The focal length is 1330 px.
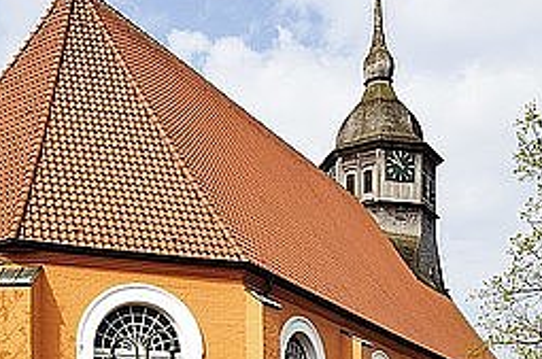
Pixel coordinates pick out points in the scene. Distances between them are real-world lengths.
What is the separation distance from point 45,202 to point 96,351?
3.32 m

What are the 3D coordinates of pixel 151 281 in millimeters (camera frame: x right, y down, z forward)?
(-2553, 2188, 28479)

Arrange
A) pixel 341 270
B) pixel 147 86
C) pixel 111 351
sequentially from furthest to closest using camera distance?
pixel 341 270 → pixel 147 86 → pixel 111 351

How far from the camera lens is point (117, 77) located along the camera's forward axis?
3185 centimetres

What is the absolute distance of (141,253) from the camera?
28.1m

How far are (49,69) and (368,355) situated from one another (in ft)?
40.7

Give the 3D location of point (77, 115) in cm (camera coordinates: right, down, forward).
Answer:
(-439, -145, 3017)

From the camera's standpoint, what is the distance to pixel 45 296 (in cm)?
2733

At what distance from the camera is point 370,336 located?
127 feet

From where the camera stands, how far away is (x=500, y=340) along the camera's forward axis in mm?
34494

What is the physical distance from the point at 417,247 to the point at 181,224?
2950 cm

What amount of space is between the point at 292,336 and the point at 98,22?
29.8ft

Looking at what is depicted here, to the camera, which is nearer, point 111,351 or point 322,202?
point 111,351

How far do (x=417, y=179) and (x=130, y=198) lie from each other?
29605 millimetres

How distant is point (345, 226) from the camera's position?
46.6 meters

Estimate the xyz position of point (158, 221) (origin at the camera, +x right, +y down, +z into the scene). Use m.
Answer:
(-2.46, 0.93, 29.08)

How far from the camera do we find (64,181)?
2874cm

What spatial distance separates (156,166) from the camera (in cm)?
3041

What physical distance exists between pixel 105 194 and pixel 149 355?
3670 mm

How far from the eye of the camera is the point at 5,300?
1052 inches

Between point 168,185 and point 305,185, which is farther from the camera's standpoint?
point 305,185

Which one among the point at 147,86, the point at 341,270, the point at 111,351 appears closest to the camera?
the point at 111,351

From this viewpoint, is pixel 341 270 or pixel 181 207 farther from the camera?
pixel 341 270
